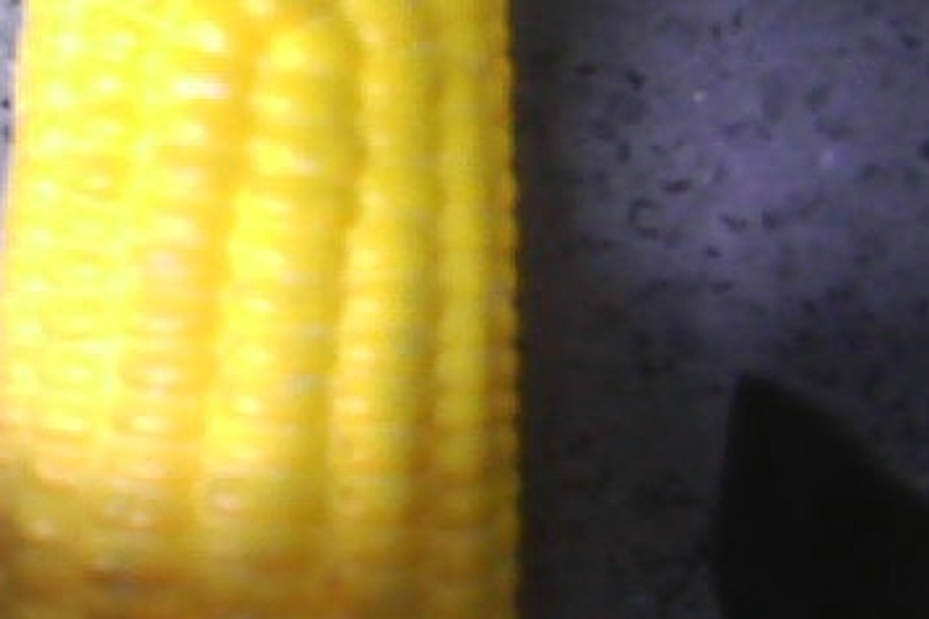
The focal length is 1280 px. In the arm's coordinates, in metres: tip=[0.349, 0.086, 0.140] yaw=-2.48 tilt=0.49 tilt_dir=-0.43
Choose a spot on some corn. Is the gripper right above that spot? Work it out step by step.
Corn: at (240, 599)
Spot straight below the gripper: (336, 529)
Offset right in the image ~ -0.001 m
Offset up in the image ~ 0.000 m
Image right, in the arm's axes = (cos(yaw), sin(yaw)) = (cos(-2.48), sin(-2.48)) = (-0.789, -0.614)
Image up, in the arm's axes = (-sin(yaw), cos(yaw)) = (0.614, -0.789)
Move = offset right * image right + offset up * image up = -0.001 * (-0.789, -0.614) + 0.000 * (0.614, -0.789) = (0.001, 0.001) m
Goal = tip + move = (0.349, 0.086) + (0.001, 0.001) = (0.350, 0.087) m
Length of the move = sqrt(0.001**2 + 0.001**2) = 0.001 m
Lined up (within 0.02 m)? 0.001 < 0.02, so yes
